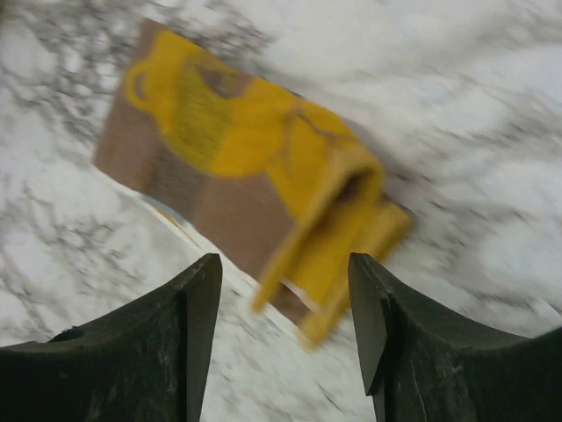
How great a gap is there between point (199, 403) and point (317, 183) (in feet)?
0.461

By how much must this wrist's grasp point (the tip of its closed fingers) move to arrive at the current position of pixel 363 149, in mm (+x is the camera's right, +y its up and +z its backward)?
(42, 52, -52)

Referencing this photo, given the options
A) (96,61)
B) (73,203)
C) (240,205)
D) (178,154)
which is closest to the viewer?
(240,205)

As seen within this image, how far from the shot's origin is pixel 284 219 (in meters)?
0.253

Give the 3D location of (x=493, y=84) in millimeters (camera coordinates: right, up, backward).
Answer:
(119, 71, -206)

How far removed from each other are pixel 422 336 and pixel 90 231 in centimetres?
37.7

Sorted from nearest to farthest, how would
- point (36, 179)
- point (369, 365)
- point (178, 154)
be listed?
point (369, 365) → point (178, 154) → point (36, 179)

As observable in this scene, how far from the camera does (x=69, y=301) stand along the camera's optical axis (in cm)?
40.2

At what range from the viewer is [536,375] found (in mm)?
38

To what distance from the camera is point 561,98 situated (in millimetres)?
191

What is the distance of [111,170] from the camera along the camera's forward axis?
1.115 feet

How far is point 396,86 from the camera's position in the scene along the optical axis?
0.232 metres

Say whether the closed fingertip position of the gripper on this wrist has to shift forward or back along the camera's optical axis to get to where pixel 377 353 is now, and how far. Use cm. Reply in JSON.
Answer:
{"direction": "back", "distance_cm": 5.1}

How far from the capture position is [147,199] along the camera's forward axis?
0.321 m

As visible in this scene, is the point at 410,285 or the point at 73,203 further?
the point at 73,203

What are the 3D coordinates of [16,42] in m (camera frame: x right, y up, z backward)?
(-0.283, 0.181, -0.423)

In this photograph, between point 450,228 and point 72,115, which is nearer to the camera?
point 450,228

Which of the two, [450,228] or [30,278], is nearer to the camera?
[450,228]

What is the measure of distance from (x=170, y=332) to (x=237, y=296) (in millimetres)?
213

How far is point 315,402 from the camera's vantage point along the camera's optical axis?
0.270 meters

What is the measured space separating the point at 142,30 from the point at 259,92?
5.65 inches

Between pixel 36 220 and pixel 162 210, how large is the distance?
196 mm

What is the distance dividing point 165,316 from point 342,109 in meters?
0.197

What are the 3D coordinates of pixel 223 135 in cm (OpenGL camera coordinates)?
(-4.0, 5.3, -27.3)

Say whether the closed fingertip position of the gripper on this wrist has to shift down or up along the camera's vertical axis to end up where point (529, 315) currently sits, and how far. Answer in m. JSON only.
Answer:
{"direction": "down", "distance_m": 0.039}

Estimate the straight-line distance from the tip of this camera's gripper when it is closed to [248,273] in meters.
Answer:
0.127

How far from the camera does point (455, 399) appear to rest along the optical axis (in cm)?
5.5
